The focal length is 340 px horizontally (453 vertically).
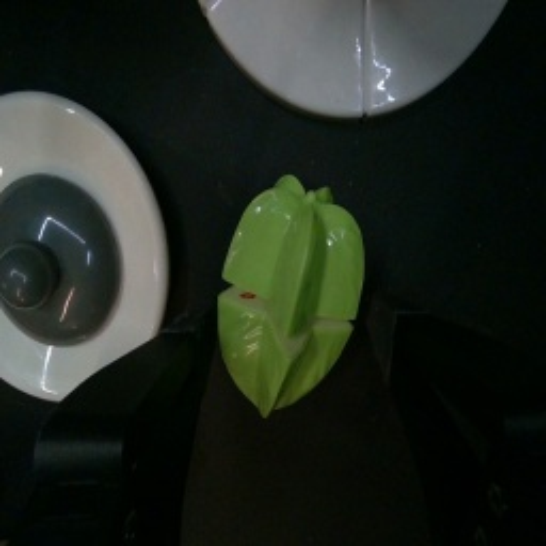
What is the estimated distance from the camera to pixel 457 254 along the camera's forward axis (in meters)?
0.153

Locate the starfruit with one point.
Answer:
[288, 288]

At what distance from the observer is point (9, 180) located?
5.57 inches

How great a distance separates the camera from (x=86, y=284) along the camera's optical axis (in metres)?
0.140

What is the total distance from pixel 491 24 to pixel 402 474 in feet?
0.517

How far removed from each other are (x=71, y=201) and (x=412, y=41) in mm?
150

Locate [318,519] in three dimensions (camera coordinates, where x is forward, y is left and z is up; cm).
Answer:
(17.2, -2.3, -9.6)

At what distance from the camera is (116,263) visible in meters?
0.143

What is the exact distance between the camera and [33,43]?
145mm

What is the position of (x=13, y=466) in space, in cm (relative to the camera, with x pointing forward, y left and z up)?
(16.9, 13.3, -7.4)

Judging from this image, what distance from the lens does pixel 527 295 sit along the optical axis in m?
0.155

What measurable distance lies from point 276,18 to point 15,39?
0.114m

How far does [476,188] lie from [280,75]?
95 mm

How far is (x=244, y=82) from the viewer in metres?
0.145

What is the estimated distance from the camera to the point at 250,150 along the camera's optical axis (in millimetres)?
149
